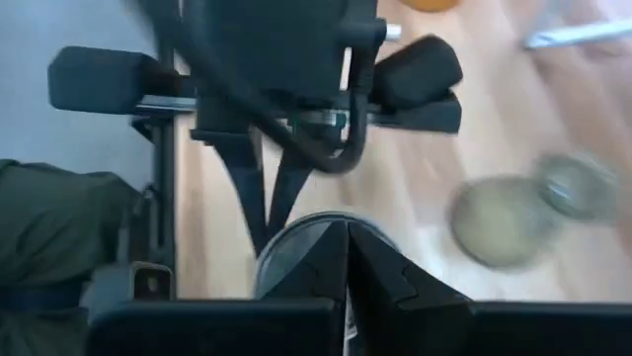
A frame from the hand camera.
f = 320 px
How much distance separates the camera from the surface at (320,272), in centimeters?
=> 6.9 cm.
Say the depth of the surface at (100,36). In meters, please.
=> 1.446 m.
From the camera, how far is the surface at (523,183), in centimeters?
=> 24.3 cm.
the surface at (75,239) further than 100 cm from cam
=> Nope.
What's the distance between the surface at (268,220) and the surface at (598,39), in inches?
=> 12.9 in.
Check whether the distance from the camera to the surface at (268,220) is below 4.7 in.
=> Nope.
